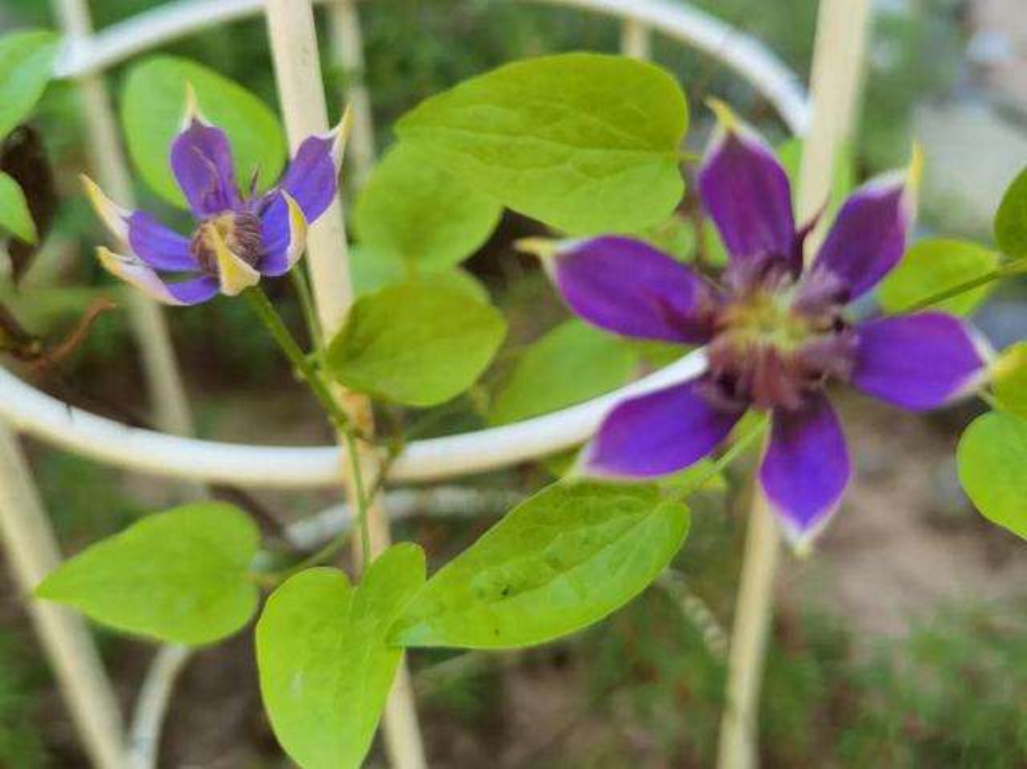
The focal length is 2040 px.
The green leaf located at 549,567, length end to end? I need it in mm. Roughly is fine. about 66 millimeters
Would a 80 millimeters slot accommodate the dark purple flower center located at 779,341 widthwise? Yes or no? yes
How broad is the purple petal located at 634,289? I need it in mm. Roughly is fine. about 18 millimeters
